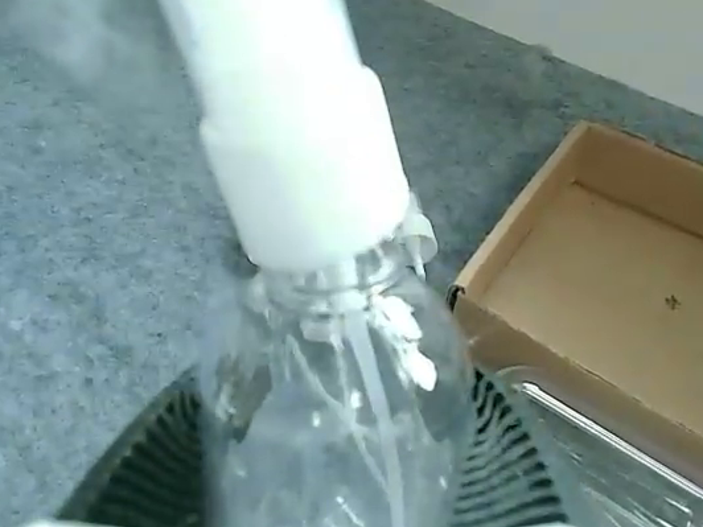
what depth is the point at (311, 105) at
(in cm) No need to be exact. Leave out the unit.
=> 7
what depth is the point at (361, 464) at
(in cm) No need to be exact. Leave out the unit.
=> 9
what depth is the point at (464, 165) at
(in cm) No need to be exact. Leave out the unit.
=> 36
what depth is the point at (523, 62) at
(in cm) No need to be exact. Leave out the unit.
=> 44
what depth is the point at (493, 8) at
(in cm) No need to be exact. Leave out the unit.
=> 46
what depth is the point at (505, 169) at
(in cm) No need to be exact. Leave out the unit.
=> 36
